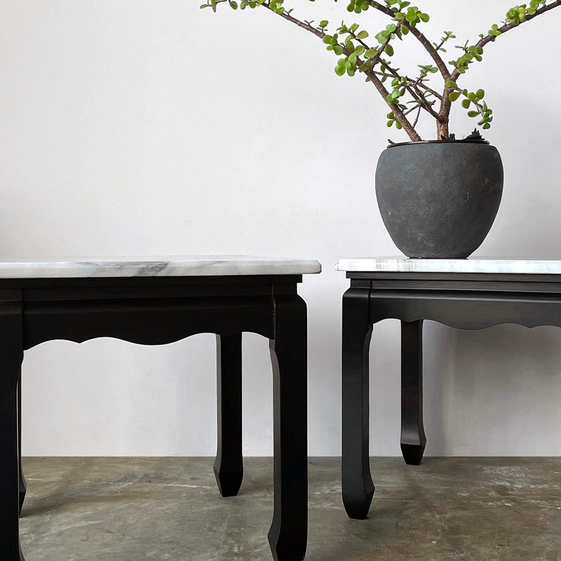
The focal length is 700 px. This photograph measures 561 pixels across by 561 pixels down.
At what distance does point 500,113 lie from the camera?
200cm

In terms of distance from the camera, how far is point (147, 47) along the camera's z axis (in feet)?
6.56

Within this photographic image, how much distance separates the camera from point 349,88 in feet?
6.59

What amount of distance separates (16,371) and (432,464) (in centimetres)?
123

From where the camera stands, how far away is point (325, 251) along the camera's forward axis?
2033mm

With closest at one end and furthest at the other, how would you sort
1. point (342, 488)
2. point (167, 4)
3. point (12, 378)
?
1. point (12, 378)
2. point (342, 488)
3. point (167, 4)

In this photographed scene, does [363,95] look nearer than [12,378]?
No

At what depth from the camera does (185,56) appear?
6.57 feet

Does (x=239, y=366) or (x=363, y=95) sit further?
(x=363, y=95)

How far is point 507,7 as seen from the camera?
6.52 ft

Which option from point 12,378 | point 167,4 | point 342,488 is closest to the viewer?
point 12,378

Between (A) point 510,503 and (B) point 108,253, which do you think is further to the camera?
(B) point 108,253

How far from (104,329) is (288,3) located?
50.6 inches

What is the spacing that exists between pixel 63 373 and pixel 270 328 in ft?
3.40

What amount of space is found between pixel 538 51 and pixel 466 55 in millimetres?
654

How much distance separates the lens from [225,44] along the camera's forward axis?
6.56 feet

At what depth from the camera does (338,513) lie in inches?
60.1

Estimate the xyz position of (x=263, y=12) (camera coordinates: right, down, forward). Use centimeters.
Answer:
(-5, -77, 200)

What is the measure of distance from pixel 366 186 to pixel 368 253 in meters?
0.19

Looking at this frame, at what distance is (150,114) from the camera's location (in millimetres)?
2010

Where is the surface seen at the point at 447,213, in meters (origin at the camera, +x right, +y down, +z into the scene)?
(0.35, -0.14, 1.44)

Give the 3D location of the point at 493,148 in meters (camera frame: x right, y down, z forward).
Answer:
(0.45, -0.28, 1.45)

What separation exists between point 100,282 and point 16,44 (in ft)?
3.96
